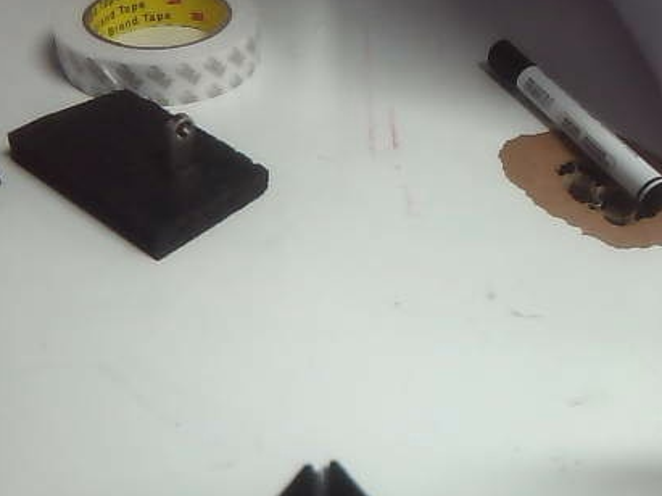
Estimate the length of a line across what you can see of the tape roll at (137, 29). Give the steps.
Physical size ≈ 11.0 cm
Edges: (58, 57), (258, 32)
Apparent size = √((258 - 58)² + (57 - 32)²) = 202 px
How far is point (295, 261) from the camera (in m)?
0.313
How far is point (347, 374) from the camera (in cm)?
27.1
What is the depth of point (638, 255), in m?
0.318
